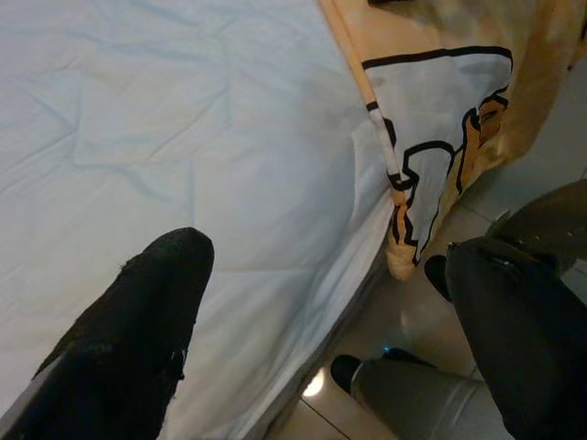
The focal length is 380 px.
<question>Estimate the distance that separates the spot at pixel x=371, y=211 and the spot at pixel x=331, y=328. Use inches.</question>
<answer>3.9</answer>
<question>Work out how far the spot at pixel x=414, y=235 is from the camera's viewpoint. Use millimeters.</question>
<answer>326</answer>
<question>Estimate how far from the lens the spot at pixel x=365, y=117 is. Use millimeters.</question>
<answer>284</answer>
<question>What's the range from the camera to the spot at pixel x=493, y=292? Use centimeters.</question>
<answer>8.1</answer>
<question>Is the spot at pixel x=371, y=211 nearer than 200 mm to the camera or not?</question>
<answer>no</answer>
